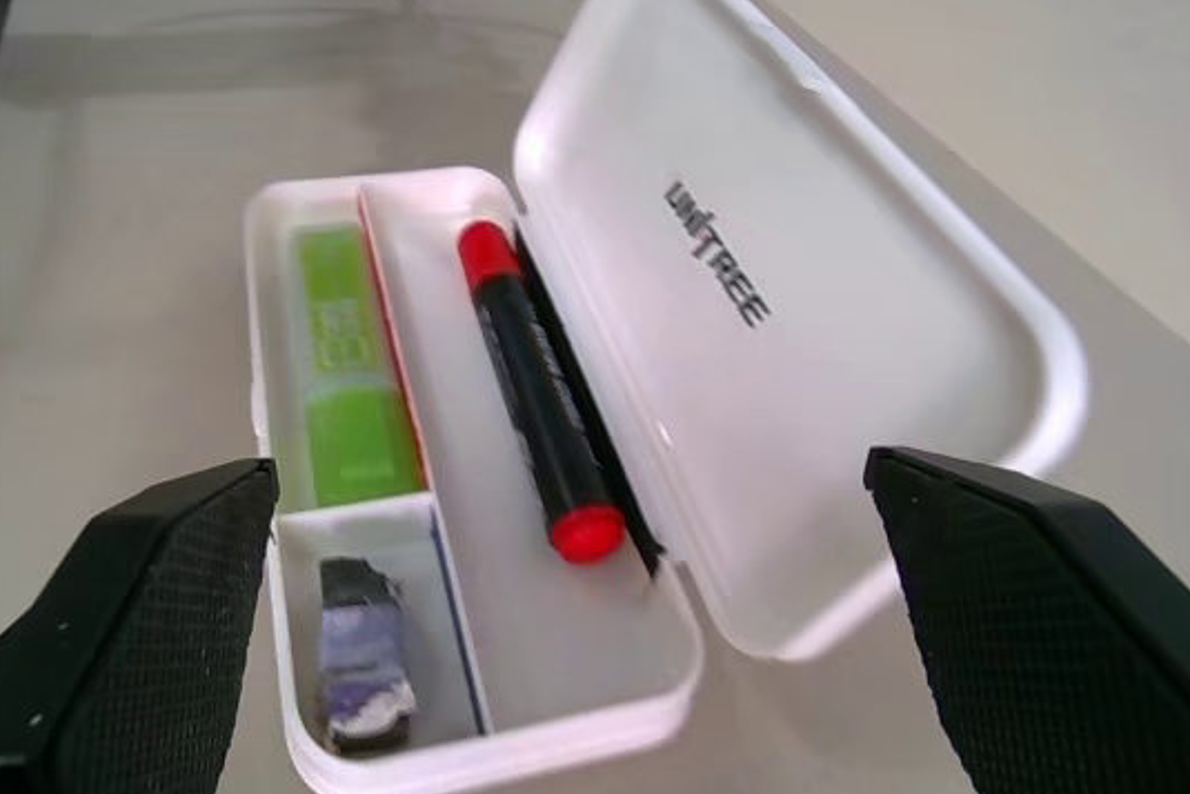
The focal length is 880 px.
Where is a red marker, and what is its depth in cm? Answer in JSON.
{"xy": [586, 523], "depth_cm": 20.2}
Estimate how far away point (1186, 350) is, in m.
0.299
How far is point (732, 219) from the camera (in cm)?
20.9
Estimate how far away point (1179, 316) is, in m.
0.312
